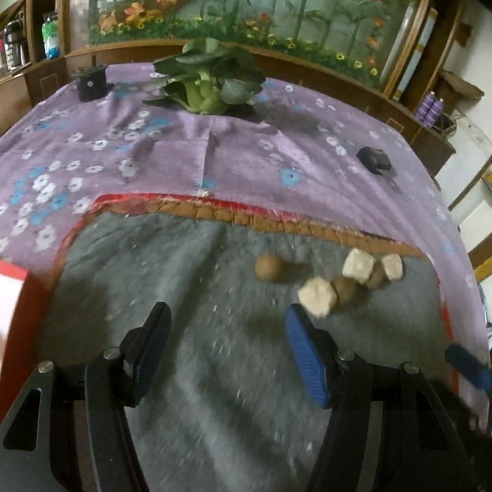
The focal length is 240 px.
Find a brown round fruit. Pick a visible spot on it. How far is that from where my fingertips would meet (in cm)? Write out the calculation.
Where the fingertips would meet: at (227, 313), depth ≈ 13.1 cm
Brown round fruit: at (269, 266), depth ≈ 16.2 cm
Ahead = object depth − fingertip depth = 16.2 − 13.1 = 3.1 cm
Right of the fingertips ≈ 2.9 cm
Down from the fingertips ≈ -2.4 cm
Straight-line distance = √(ahead² + right² + down²) = √(3.1² + 2.9² + (-2.4)²) = 4.9 cm
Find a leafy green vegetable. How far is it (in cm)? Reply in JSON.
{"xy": [212, 77], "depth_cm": 25.2}
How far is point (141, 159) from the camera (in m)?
0.23
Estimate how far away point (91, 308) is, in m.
0.14
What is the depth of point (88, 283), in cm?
15.0
